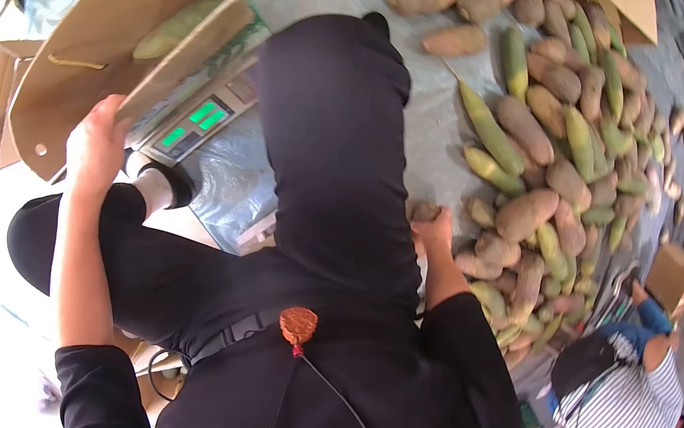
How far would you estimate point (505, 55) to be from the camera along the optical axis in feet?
1.889

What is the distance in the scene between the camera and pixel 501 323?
79.0 centimetres

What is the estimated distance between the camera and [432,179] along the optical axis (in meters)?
0.698

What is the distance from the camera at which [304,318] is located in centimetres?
28.2

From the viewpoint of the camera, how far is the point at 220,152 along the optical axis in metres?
0.637

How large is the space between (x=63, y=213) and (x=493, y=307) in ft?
2.977

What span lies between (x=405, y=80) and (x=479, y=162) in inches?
19.28

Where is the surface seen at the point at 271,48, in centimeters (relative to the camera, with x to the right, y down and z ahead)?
(-5.0, -12.7, 21.1)

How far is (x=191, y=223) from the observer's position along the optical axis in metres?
0.733

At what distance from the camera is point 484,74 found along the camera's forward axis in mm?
622

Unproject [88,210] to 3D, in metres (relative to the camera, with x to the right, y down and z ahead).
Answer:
(-0.248, 0.000, 0.236)

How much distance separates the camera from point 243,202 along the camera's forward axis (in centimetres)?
68.6

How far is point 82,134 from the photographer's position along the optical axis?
0.236 meters

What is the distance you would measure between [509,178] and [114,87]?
0.847 m

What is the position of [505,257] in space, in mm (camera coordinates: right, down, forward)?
(409, 109, 694)

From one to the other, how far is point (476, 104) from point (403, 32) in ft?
0.701

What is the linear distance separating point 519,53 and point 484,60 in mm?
88
